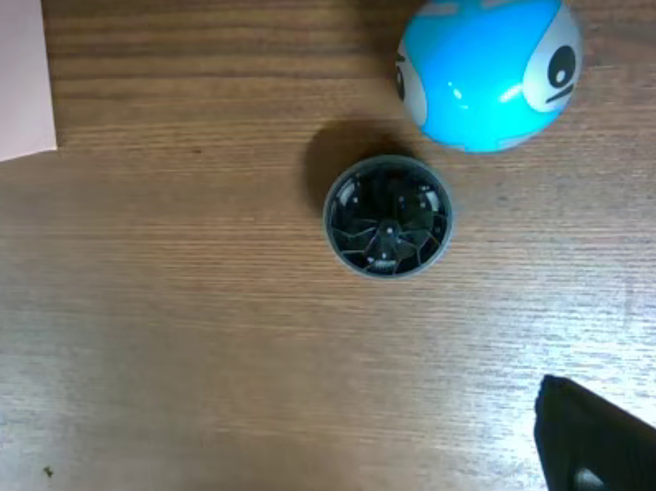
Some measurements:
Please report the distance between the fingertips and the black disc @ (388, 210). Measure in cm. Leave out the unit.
13.7

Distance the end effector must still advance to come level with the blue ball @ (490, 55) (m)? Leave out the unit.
0.102

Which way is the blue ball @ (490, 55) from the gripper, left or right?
right

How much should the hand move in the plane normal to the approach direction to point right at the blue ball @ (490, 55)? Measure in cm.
7.5 right; 4.8 up

